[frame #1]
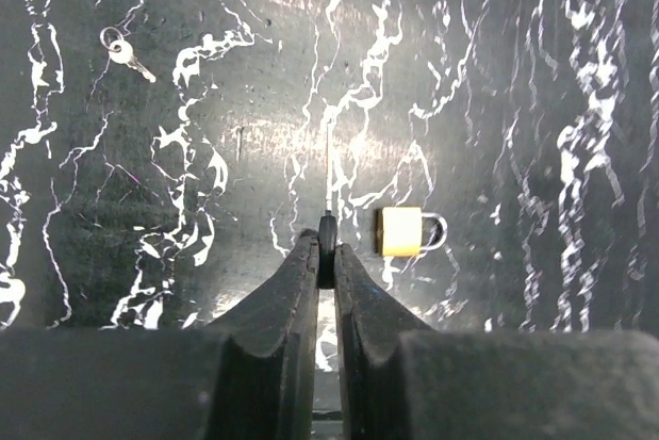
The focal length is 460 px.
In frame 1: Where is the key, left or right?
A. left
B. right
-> A.
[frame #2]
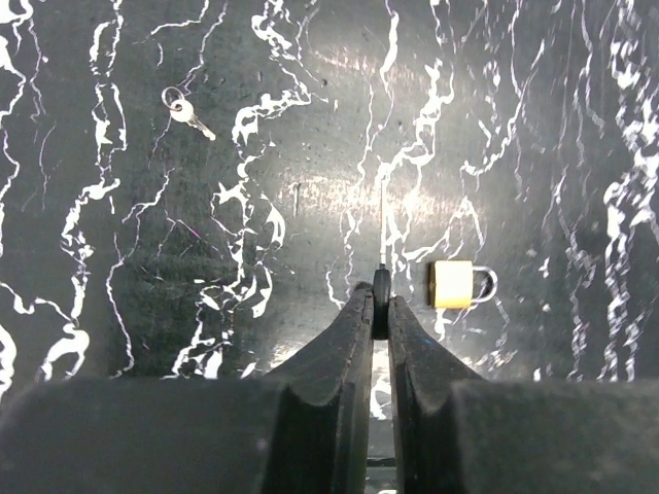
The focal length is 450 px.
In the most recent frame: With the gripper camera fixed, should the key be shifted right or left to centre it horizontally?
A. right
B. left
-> A.
